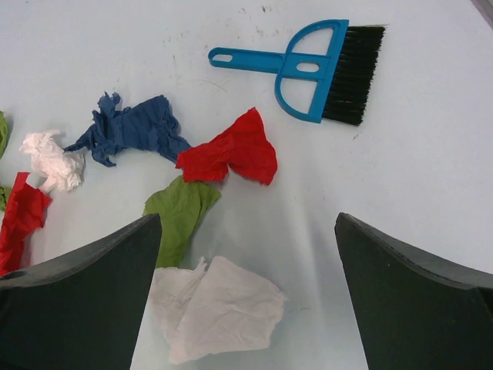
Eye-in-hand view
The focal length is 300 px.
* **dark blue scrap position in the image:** (135, 131)
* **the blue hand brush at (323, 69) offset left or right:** 69 millimetres right
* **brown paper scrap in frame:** No
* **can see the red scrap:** Yes
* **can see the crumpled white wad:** Yes
